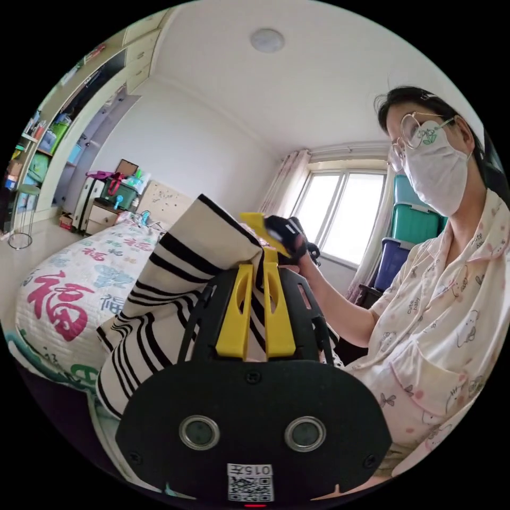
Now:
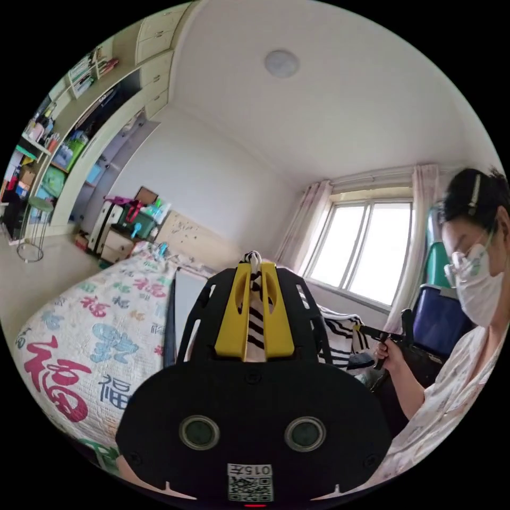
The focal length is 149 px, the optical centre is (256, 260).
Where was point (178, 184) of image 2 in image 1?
[157, 154]
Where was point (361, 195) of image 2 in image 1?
[337, 165]
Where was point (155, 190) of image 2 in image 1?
[135, 161]
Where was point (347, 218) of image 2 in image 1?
[323, 185]
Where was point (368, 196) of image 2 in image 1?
[344, 166]
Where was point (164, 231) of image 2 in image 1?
[145, 201]
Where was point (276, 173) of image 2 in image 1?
[255, 142]
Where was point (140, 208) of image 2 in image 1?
[121, 180]
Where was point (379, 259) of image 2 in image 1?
[351, 223]
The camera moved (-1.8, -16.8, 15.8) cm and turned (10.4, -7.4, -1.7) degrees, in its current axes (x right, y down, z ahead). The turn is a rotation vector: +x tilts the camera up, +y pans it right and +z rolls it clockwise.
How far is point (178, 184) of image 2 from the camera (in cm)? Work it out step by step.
Same point in image 1: (157, 154)
Lens distortion: too large to triangulate
Depth by eye ~ 231.6 cm
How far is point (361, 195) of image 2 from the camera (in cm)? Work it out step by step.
Same point in image 1: (337, 165)
Lens distortion: too large to triangulate
Depth by eye ~ 223.5 cm
